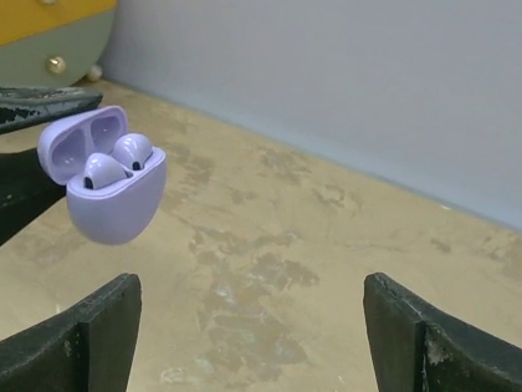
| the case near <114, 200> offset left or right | 5 cm to the left |
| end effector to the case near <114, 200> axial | 4 cm |
